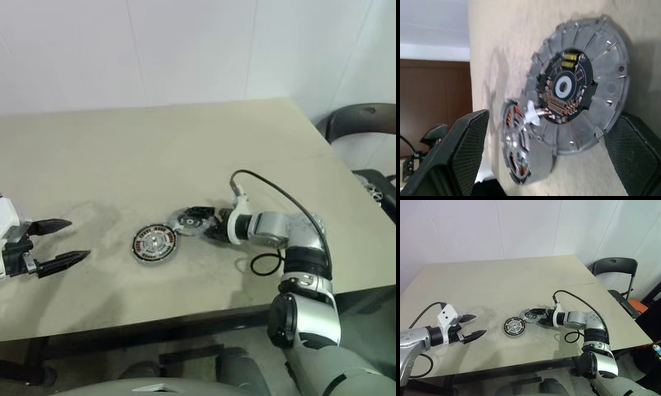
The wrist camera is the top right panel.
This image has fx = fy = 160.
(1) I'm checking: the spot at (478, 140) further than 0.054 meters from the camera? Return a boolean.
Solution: true
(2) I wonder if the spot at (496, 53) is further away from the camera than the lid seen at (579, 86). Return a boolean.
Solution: true
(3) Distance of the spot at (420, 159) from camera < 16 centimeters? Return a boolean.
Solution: false
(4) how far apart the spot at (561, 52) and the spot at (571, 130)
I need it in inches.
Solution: about 2.2 inches
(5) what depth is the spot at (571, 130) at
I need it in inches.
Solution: about 3.8 inches
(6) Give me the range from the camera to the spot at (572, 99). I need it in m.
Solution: about 0.103 meters
